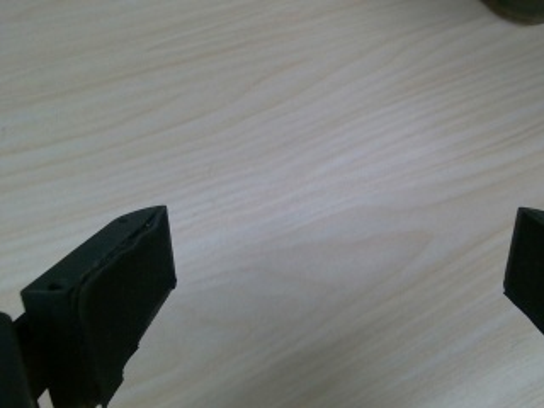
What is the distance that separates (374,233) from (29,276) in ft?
0.529

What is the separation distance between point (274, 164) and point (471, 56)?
0.155 meters

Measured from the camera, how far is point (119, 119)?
8.66 inches

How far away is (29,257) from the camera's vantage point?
18.2 centimetres

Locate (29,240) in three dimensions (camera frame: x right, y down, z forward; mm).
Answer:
(-115, 17, 186)

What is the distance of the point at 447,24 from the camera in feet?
0.820

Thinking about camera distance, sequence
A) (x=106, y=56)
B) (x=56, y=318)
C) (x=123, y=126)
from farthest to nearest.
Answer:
(x=106, y=56) → (x=123, y=126) → (x=56, y=318)

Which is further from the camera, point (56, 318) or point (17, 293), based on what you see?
point (17, 293)

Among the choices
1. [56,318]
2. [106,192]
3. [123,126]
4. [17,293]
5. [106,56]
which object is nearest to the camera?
[56,318]

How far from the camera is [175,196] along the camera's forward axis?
0.194 m

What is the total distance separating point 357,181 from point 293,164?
3.6 centimetres

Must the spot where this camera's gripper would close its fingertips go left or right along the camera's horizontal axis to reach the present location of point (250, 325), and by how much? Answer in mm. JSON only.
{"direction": "left", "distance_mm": 29}

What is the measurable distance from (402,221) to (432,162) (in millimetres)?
42

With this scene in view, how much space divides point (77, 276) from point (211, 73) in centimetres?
19.4

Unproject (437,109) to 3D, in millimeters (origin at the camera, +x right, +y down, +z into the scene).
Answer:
(100, -57, 213)

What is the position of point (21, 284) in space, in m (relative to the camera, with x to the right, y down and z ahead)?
(-0.112, 0.036, 0.176)

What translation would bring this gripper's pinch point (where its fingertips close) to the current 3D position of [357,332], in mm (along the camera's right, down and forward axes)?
(17, 48, 45)

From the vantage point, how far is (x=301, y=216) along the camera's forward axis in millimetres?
185

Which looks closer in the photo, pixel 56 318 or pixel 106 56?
pixel 56 318

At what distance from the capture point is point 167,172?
20.1 centimetres

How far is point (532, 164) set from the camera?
19.2 cm

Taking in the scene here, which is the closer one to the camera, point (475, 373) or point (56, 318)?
point (56, 318)

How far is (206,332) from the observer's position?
0.161 m

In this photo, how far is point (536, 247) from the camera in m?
0.077

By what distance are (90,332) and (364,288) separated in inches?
4.95

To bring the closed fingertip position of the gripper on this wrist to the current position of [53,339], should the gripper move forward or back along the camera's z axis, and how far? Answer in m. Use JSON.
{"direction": "back", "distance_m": 0.049}

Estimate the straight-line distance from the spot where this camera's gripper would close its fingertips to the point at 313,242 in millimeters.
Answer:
67
